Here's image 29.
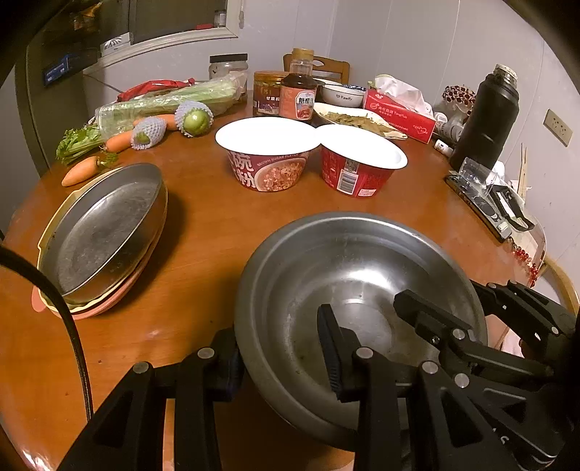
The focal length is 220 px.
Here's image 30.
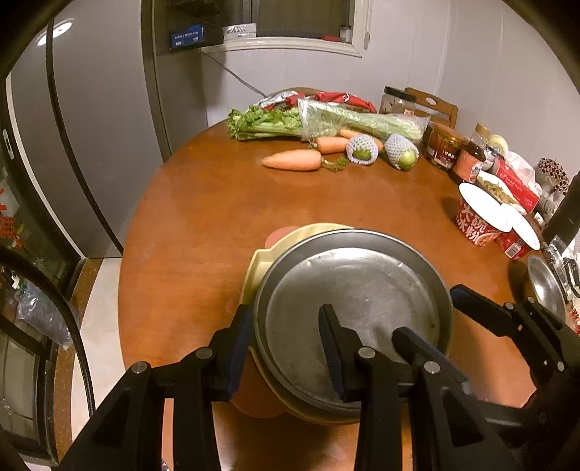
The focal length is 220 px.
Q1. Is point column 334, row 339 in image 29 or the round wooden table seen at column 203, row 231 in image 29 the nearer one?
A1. Point column 334, row 339 in image 29.

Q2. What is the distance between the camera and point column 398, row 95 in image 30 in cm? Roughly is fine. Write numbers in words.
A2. Forty centimetres.

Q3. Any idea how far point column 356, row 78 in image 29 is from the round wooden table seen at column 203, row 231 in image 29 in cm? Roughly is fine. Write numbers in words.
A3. One hundred thirty-five centimetres.

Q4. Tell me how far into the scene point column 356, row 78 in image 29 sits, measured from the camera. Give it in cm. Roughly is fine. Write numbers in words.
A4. Ninety-five centimetres.

